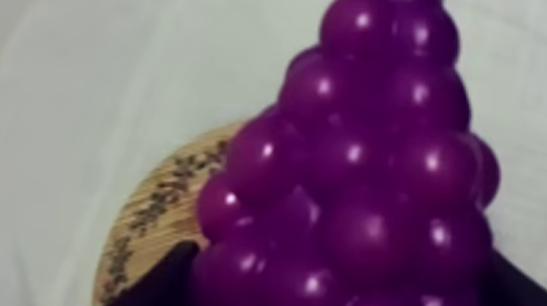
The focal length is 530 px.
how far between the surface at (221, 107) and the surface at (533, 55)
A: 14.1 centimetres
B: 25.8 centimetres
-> B
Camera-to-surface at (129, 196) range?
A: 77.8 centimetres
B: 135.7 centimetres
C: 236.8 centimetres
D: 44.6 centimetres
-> D
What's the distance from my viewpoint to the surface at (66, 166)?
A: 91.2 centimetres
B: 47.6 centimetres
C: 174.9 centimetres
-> B
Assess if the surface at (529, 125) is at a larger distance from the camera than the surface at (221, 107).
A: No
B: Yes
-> A
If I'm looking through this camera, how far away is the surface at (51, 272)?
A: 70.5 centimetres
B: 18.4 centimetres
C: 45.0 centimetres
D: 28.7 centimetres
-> C
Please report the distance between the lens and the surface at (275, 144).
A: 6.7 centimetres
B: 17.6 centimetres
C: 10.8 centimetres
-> C
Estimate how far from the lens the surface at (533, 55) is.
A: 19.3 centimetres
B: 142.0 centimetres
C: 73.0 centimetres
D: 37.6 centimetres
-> D
